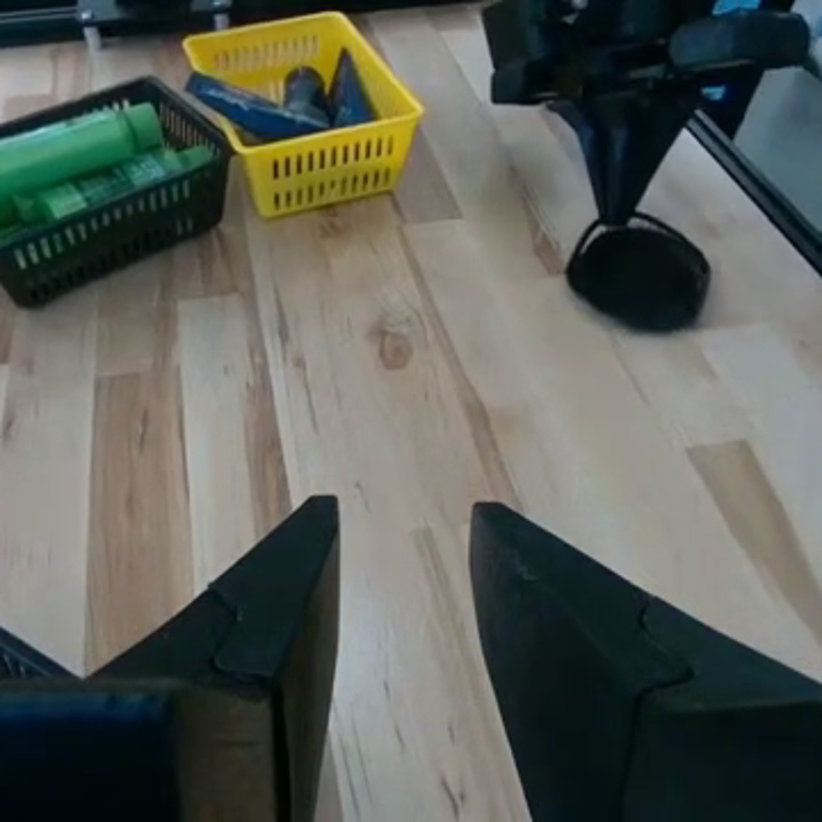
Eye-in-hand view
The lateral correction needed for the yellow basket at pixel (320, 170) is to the left.
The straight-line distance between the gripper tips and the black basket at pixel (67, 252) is 33.8cm.
